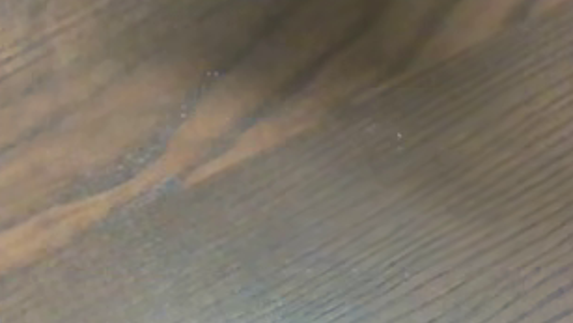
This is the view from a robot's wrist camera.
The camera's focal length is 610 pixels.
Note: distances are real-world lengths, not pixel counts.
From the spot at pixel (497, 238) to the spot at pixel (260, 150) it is ten centimetres.
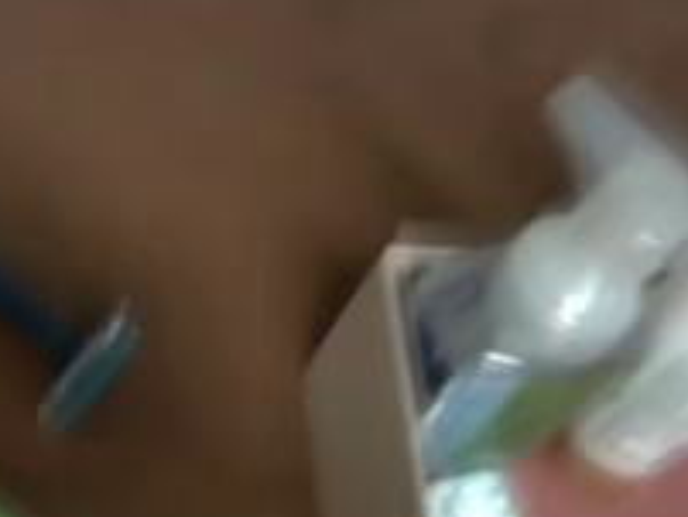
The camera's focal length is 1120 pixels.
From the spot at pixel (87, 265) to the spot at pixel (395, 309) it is fourteen centimetres.
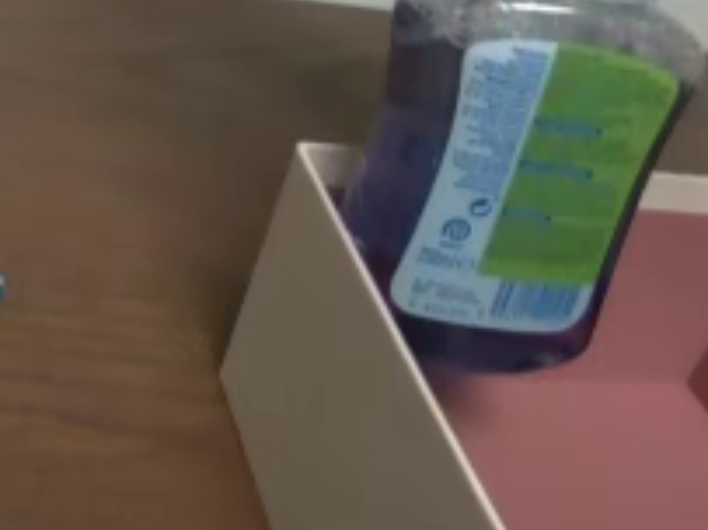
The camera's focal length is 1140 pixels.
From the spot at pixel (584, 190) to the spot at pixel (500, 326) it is five centimetres.
